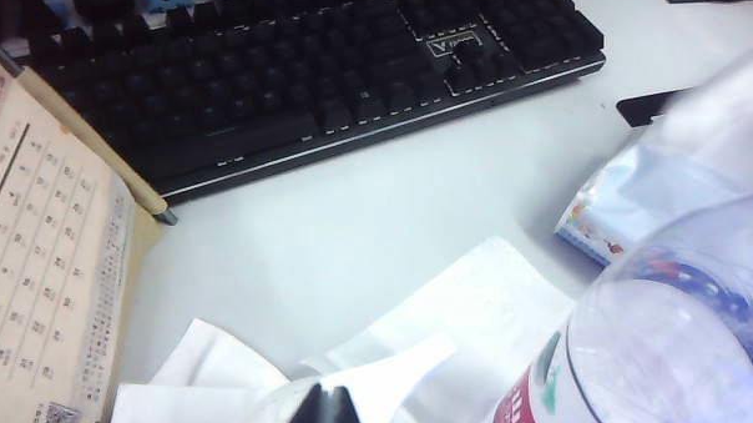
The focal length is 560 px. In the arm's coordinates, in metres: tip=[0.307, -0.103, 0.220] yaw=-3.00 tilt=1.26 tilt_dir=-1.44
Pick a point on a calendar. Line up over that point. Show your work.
Calendar: at (50, 266)
Where the gripper would land: below the picture
Offset right in the picture ≈ -0.124 m
Offset up in the picture ≈ 0.092 m
Picture right, in the arm's axes = (cos(yaw), sin(yaw)) = (cos(-3.00), sin(-3.00)) = (-0.990, -0.141)
Picture up, in the arm's axes = (-sin(yaw), cos(yaw)) = (0.141, -0.990)
Move = offset right · picture right + offset up · picture up = -0.124 · (-0.990, -0.141) + 0.092 · (0.141, -0.990) = (0.136, -0.074) m
Target = tip + move = (0.307, -0.103) + (0.136, -0.074) = (0.443, -0.177) m
Length of the move = √(0.136² + (-0.074)²) = 0.155 m
Lined up already (within 0.02 m)? 0.155 ≥ 0.02, so no
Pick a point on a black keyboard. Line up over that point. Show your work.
Black keyboard: at (326, 79)
Where the gripper would land: below the picture
Offset right in the picture ≈ -0.025 m
Offset up in the picture ≈ 0.262 m
Picture right, in the arm's axes = (cos(yaw), sin(yaw)) = (cos(-3.00), sin(-3.00)) = (-0.990, -0.141)
Picture up, in the arm's axes = (-sin(yaw), cos(yaw)) = (0.141, -0.990)
Move = offset right · picture right + offset up · picture up = -0.025 · (-0.990, -0.141) + 0.262 · (0.141, -0.990) = (0.062, -0.256) m
Target = tip + move = (0.307, -0.103) + (0.062, -0.256) = (0.369, -0.359) m
Length of the move = √(0.062² + (-0.256)²) = 0.263 m
Lined up already (within 0.02 m)? 0.263 ≥ 0.02, so no
